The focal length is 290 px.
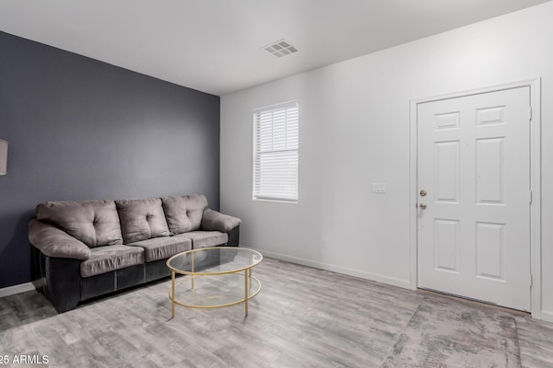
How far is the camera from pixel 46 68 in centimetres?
315

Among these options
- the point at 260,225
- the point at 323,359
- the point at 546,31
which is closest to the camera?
the point at 323,359

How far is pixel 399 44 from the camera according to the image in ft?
10.3

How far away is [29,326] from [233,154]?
330cm

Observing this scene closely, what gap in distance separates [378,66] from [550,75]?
1522 millimetres

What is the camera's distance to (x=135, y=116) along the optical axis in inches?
155

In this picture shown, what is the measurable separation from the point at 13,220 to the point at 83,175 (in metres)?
0.79

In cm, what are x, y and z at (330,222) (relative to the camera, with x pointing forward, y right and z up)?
(370, 70, -50)

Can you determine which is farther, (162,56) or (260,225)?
(260,225)

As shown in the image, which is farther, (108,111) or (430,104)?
(108,111)

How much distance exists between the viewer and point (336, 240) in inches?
143

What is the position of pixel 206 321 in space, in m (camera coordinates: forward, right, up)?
(2.36, -0.57, -1.13)

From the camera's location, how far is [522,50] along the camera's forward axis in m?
2.49

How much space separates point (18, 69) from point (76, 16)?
989 mm

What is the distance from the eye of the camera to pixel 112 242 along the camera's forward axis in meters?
3.26

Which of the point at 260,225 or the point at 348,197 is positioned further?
the point at 260,225

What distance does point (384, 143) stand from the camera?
3241 millimetres

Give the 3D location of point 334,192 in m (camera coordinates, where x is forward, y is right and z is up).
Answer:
(3.66, 0.74, -0.11)

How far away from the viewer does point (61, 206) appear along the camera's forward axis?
3022mm

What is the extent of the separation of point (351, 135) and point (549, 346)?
8.23 ft

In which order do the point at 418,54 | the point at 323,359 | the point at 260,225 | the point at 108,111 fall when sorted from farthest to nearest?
the point at 260,225
the point at 108,111
the point at 418,54
the point at 323,359

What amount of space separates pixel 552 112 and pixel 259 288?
297 centimetres

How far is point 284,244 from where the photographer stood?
419cm
